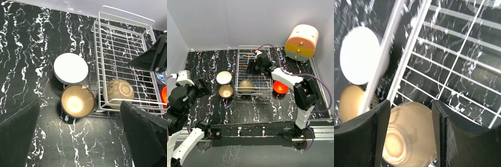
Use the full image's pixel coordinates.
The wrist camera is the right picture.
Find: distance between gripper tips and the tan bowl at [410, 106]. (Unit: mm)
About 74 millimetres straight-line.
